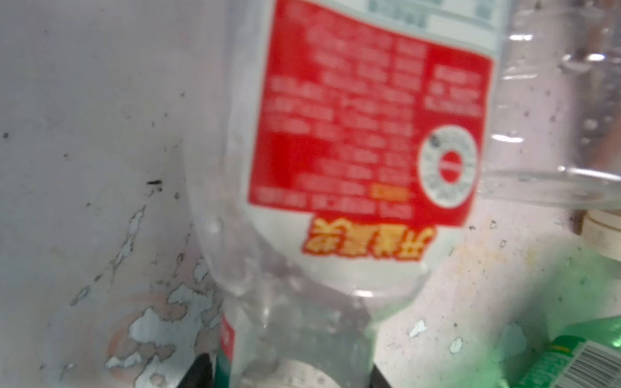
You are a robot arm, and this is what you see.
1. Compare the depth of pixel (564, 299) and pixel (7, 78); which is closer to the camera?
pixel (7, 78)
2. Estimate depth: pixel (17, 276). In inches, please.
3.2
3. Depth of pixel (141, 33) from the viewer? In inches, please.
3.4
